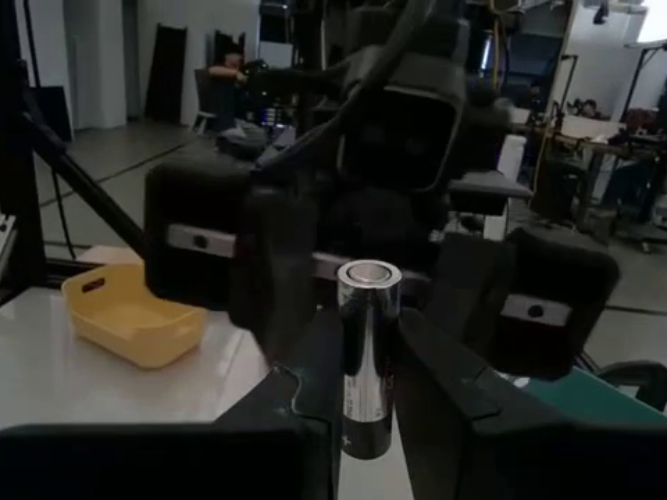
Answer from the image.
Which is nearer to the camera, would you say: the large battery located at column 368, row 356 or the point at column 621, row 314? The large battery located at column 368, row 356.
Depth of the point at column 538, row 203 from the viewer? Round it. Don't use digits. Four hundred seventy-six centimetres.
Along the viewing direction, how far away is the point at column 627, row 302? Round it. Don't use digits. Three hundred two centimetres.
